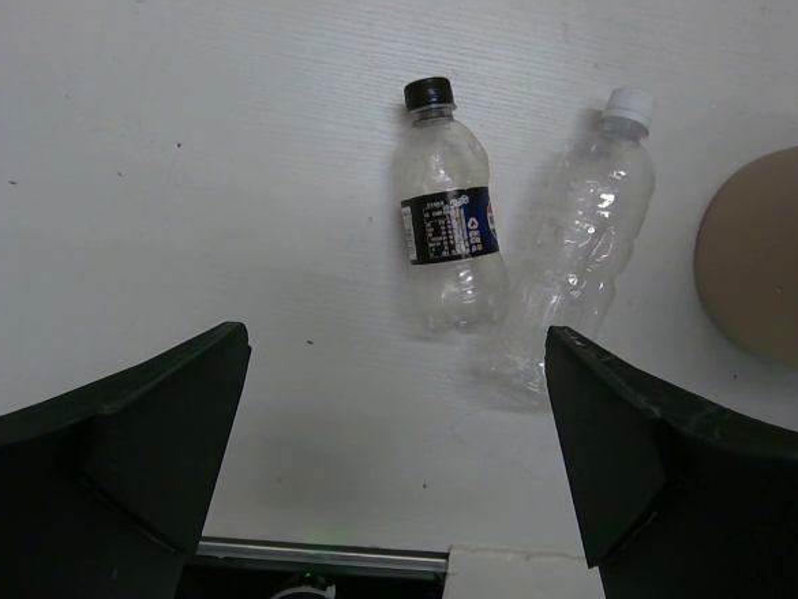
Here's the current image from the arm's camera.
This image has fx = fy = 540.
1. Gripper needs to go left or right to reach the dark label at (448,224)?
Right.
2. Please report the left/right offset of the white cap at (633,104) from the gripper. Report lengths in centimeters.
Right by 14.2 centimeters.
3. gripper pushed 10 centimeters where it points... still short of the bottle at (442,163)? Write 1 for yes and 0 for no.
1
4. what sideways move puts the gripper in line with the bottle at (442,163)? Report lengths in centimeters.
Right by 2.2 centimeters.
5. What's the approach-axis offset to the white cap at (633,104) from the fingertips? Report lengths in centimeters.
21.4 centimeters.
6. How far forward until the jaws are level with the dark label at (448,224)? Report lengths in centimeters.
14.1 centimeters.
